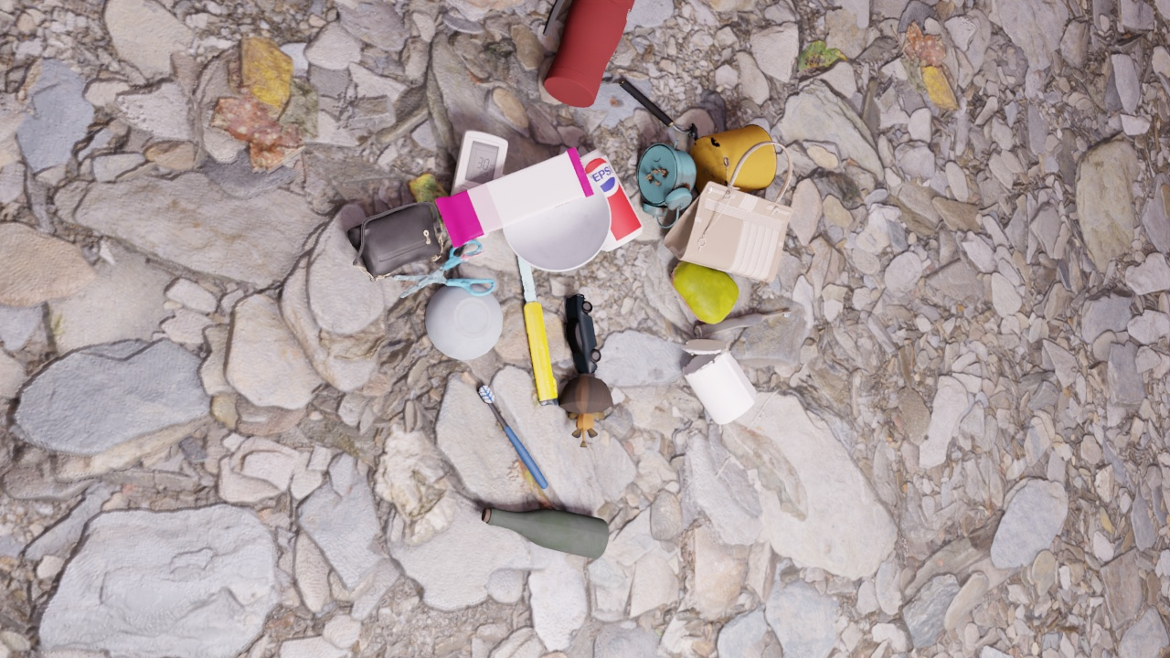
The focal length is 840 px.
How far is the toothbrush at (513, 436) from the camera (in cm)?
113.1
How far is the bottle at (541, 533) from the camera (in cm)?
111.9
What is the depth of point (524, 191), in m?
1.085
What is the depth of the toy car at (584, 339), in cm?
116.7
